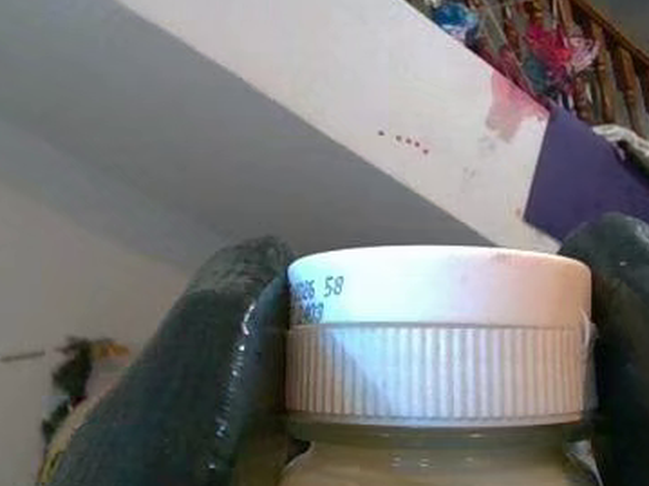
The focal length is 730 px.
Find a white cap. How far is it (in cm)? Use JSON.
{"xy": [411, 335], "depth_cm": 7.3}
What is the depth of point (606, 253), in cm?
8.5
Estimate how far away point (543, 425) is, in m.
0.077
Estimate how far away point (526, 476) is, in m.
0.075
